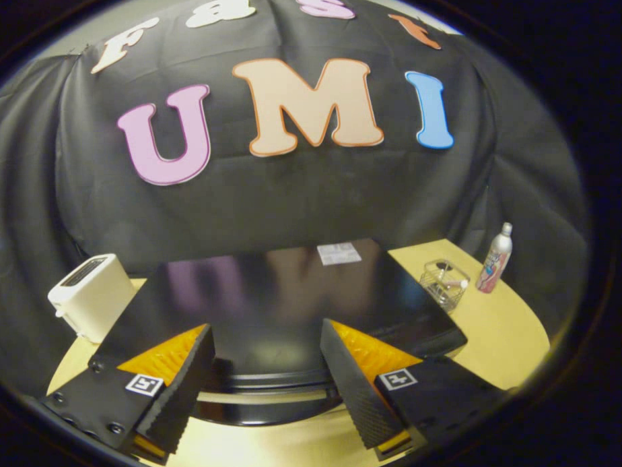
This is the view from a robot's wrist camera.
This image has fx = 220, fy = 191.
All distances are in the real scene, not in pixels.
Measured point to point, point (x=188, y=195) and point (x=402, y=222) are 62.7 centimeters apart.
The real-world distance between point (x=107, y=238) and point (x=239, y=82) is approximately 69.2 centimeters.
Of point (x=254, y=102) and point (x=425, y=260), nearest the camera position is point (x=254, y=102).
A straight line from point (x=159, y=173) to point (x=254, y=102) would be 32.8 centimeters long.
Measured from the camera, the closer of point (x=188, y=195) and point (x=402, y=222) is point (x=188, y=195).
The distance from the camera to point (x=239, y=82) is 39.9 centimeters.
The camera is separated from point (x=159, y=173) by 46.8 centimeters.
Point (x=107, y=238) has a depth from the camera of 50.3 centimeters.
